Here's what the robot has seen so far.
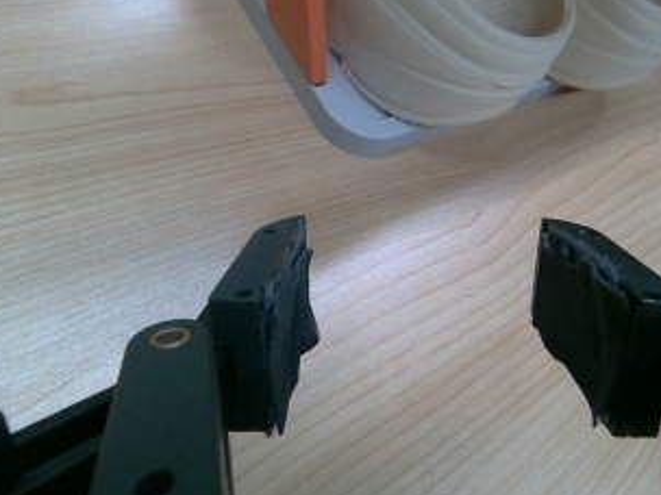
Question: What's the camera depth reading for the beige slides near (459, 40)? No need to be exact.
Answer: roughly 16 cm

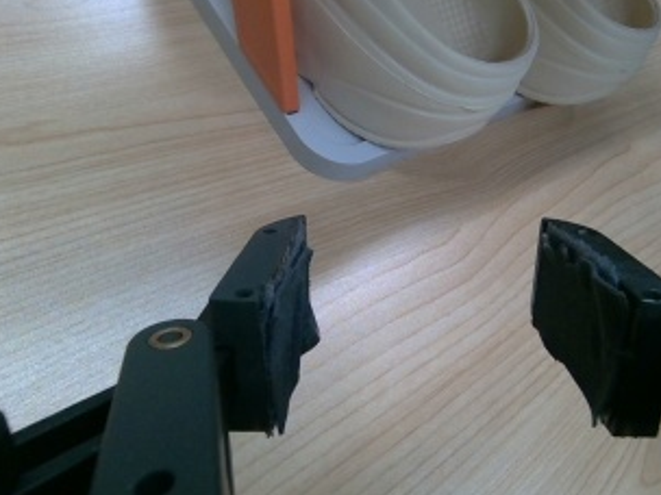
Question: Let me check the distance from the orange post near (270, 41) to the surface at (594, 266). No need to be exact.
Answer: roughly 14 cm

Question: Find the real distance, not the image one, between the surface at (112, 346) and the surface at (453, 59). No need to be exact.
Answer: roughly 14 cm

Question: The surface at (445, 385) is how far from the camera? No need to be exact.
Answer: roughly 17 cm

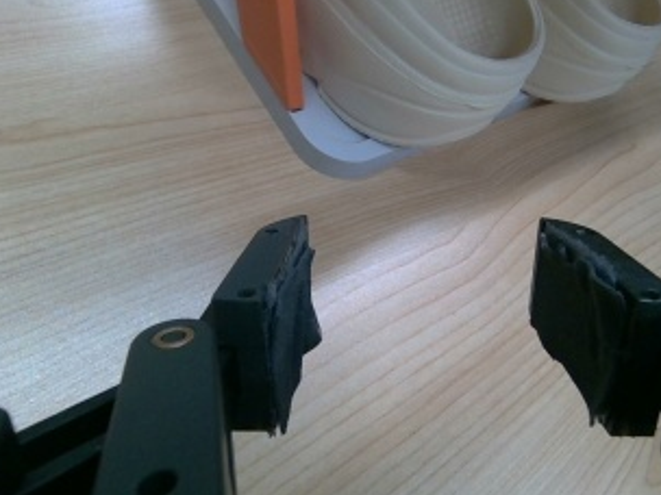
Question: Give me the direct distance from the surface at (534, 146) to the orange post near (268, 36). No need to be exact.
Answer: roughly 15 cm

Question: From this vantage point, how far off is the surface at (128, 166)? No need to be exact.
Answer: roughly 17 cm

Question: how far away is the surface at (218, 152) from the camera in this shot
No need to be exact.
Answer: roughly 18 cm

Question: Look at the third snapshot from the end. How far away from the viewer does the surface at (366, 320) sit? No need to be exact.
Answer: roughly 16 cm

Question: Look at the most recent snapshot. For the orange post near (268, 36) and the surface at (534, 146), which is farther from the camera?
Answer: the surface at (534, 146)

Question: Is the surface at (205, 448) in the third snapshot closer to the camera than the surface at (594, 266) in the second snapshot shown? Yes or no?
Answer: yes

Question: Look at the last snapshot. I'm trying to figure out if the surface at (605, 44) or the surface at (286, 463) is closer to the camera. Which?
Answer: the surface at (286, 463)

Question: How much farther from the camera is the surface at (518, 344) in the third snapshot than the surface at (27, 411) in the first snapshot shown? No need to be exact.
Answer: 6 cm

